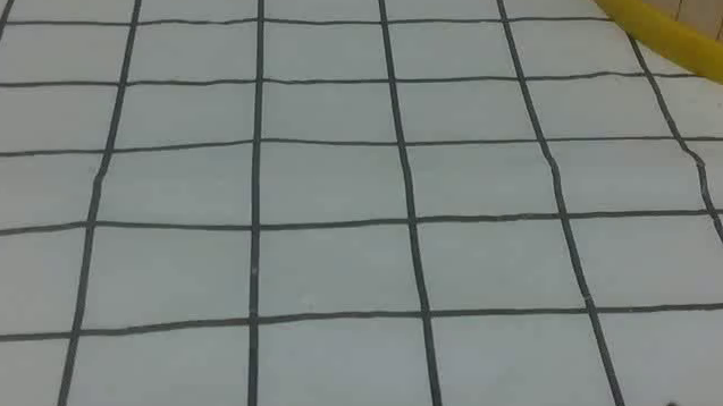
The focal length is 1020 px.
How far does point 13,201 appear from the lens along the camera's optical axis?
332 mm

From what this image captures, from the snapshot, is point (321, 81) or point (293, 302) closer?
point (293, 302)

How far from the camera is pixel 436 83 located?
0.385 metres

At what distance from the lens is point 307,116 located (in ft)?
1.209

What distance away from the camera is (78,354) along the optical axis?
0.939 ft

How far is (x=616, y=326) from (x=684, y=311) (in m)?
0.023

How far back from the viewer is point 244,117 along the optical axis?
1.205 ft

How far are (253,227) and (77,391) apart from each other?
0.078 meters

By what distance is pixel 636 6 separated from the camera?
1.324ft

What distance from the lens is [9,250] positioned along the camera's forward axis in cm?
31.6

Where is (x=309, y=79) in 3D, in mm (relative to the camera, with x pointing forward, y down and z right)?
(385, -46, -19)

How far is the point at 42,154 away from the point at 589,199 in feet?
0.603

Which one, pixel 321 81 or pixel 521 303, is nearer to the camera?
pixel 521 303

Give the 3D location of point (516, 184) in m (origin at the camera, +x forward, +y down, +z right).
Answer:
(0.345, -0.006, 0.053)

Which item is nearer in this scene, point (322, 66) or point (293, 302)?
point (293, 302)

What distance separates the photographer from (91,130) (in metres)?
0.360

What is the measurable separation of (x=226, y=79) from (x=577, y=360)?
0.172 metres

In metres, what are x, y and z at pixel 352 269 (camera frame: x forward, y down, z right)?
(0.313, 0.020, -0.003)

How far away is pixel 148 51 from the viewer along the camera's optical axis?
0.396 metres

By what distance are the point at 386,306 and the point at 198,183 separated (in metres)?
0.082

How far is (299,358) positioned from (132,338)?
0.048m
